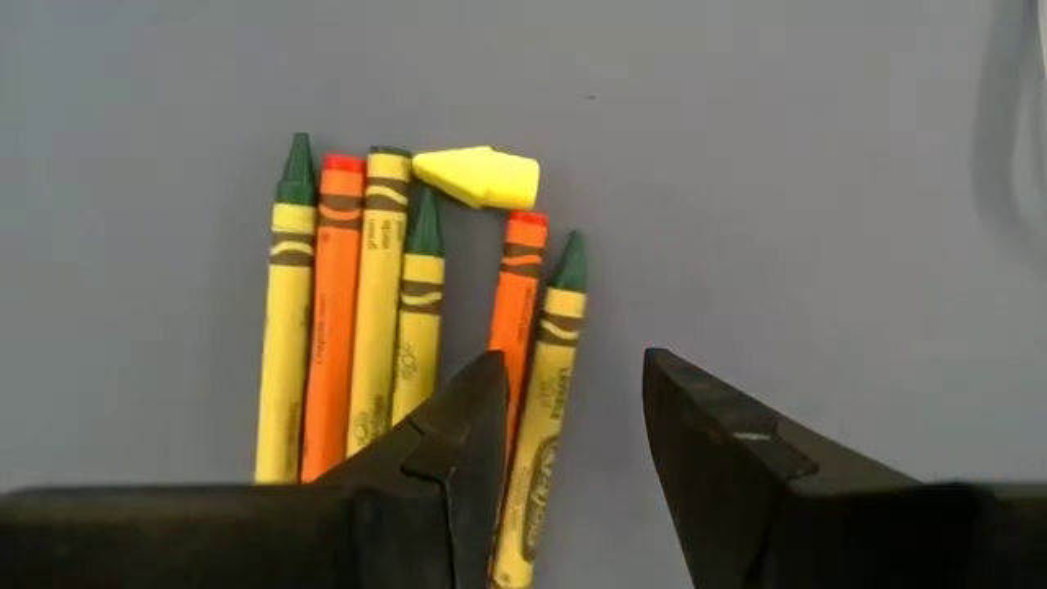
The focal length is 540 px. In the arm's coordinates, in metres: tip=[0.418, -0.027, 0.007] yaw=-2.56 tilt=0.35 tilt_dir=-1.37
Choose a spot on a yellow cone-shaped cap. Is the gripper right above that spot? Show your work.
Yellow cone-shaped cap: at (485, 177)
Going straight down, the gripper lands at: (569, 378)
Error right in the image ≈ -0.019 m
Error up in the image ≈ 0.041 m
Image right, in the arm's axes = (cos(yaw), sin(yaw)) = (cos(-2.56), sin(-2.56)) = (-0.836, -0.549)
Image up, in the arm's axes = (-sin(yaw), cos(yaw)) = (0.549, -0.836)
Move = error right * image right + error up * image up = -0.019 * (-0.836, -0.549) + 0.041 * (0.549, -0.836) = (0.038, -0.024) m
Goal = tip + move = (0.418, -0.027) + (0.038, -0.024) = (0.456, -0.051) m
Distance to move = sqrt(0.038^2 + (-0.024)^2) = 0.045 m
Lined up (within 0.02 m)? 0.045 >= 0.02, so no
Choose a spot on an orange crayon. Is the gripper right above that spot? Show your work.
Orange crayon: at (344, 166)
Going straight down, the gripper lands at: (569, 378)
Error right in the image ≈ -0.046 m
Error up in the image ≈ 0.043 m
Image right, in the arm's axes = (cos(yaw), sin(yaw)) = (cos(-2.56), sin(-2.56)) = (-0.836, -0.549)
Image up, in the arm's axes = (-sin(yaw), cos(yaw)) = (0.549, -0.836)
Move = error right * image right + error up * image up = -0.046 * (-0.836, -0.549) + 0.043 * (0.549, -0.836) = (0.062, -0.011) m
Goal = tip + move = (0.418, -0.027) + (0.062, -0.011) = (0.480, -0.038) m
Distance to move = sqrt(0.062^2 + (-0.011)^2) = 0.063 m
Lined up (within 0.02 m)? 0.063 >= 0.02, so no
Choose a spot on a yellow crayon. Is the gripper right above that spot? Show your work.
Yellow crayon: at (529, 488)
Going straight down, the gripper lands at: (569, 378)
Error right in the image ≈ -0.009 m
Error up in the image ≈ -0.024 m
Image right, in the arm's axes = (cos(yaw), sin(yaw)) = (cos(-2.56), sin(-2.56)) = (-0.836, -0.549)
Image up, in the arm's axes = (-sin(yaw), cos(yaw)) = (0.549, -0.836)
Move = error right * image right + error up * image up = -0.009 * (-0.836, -0.549) + (-0.024) * (0.549, -0.836) = (-0.006, 0.025) m
Goal = tip + move = (0.418, -0.027) + (-0.006, 0.025) = (0.412, -0.002) m
Distance to move = sqrt((-0.006)^2 + 0.025^2) = 0.026 m
Lined up (within 0.02 m)? 0.026 >= 0.02, so no
